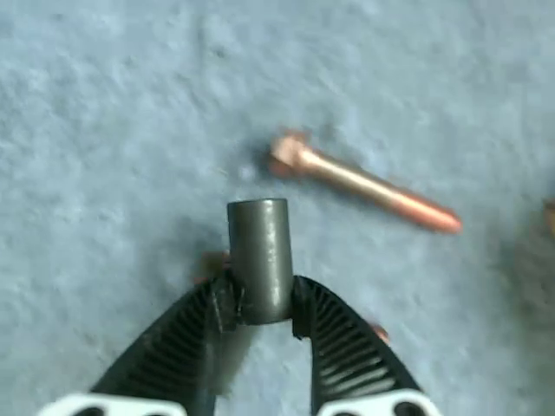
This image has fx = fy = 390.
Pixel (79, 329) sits 14.6 cm from the camera.
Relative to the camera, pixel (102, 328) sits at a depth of 14.7 cm.
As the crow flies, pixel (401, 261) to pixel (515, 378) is 7.1 cm.
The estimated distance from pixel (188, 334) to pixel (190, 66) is 8.7 cm.
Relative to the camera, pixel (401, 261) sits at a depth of 14.8 cm.
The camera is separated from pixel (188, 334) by 9.6 cm.
